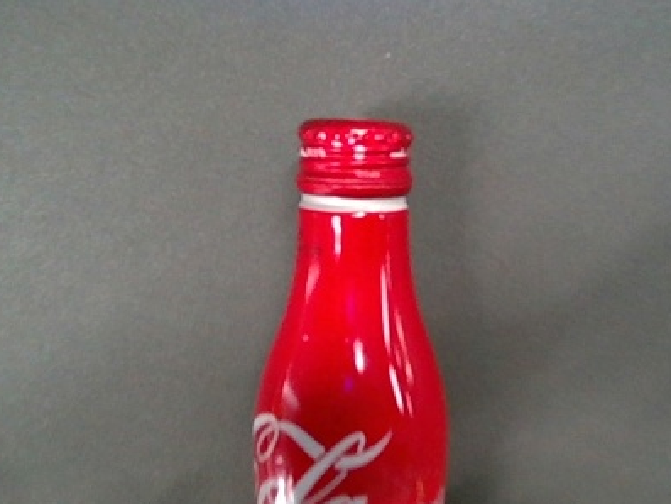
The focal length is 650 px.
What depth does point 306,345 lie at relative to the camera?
0.485 ft

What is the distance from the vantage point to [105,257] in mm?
189

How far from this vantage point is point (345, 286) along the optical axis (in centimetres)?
14.7

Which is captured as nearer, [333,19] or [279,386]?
[279,386]

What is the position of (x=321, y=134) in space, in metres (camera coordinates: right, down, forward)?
(-0.003, -0.026, 0.150)

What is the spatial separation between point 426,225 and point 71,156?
0.10 m

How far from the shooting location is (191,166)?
18.4cm

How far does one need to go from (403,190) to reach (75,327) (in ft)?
0.34

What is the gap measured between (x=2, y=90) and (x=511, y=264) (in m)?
0.15

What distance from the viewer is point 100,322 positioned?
192 millimetres

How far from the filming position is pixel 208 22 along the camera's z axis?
178mm

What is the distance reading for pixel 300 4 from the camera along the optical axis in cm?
17.6

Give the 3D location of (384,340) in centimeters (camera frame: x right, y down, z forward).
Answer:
(1.1, 2.0, 14.7)

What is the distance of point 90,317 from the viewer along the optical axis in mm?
192

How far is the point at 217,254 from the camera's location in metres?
0.19

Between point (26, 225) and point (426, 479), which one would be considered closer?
point (426, 479)

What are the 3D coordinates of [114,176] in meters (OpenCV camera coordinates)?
(-0.060, -0.020, 0.185)

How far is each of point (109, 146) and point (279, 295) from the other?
6.1 cm

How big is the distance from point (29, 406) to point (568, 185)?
6.68 inches

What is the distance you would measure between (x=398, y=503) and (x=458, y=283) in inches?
2.61

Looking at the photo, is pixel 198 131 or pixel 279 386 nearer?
pixel 279 386
